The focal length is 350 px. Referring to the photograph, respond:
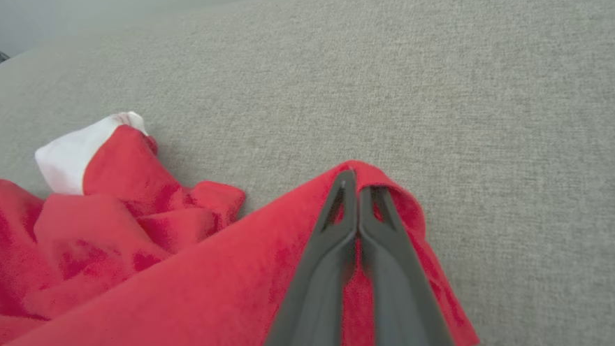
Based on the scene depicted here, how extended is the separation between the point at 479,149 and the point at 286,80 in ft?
0.404

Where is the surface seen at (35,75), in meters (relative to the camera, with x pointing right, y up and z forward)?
(-0.296, 0.108, 0.396)

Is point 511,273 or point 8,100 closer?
point 511,273

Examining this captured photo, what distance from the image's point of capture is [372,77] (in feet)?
0.610

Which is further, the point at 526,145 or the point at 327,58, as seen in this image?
the point at 327,58

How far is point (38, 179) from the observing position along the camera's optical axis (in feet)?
0.902

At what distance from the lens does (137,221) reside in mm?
158

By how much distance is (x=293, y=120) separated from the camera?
0.634 ft

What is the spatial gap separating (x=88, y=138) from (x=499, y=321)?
0.210 meters

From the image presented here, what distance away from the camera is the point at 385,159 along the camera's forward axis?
157 millimetres

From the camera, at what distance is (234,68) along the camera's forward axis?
0.243 meters

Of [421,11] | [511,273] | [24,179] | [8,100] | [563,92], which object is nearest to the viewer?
[511,273]

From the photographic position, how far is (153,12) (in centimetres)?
75.6

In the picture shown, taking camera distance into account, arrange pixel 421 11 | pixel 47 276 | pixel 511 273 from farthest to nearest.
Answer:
pixel 421 11, pixel 47 276, pixel 511 273

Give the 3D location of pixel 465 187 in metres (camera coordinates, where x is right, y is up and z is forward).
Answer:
(0.065, -0.006, 0.136)

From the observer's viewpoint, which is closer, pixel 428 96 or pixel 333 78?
pixel 428 96

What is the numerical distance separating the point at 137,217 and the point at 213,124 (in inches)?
3.07

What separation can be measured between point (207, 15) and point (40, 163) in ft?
0.632

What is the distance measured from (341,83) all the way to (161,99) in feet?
0.459

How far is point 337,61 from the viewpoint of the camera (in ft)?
0.671

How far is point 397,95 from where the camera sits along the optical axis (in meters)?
0.173

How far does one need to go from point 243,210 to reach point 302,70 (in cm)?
9.4

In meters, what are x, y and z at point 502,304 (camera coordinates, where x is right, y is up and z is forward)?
(0.067, -0.046, 0.114)
